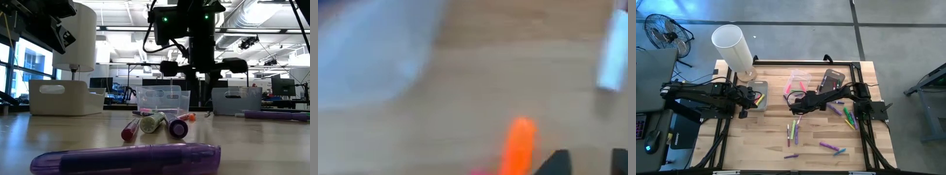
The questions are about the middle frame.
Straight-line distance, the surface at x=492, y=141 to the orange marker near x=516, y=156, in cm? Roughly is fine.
1
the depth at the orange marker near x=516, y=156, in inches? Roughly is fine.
6
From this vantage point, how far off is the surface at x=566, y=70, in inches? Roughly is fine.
6
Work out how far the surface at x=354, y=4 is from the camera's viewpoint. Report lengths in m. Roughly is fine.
0.16
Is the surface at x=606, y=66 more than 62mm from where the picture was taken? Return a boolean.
true
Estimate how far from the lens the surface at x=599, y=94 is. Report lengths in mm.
147
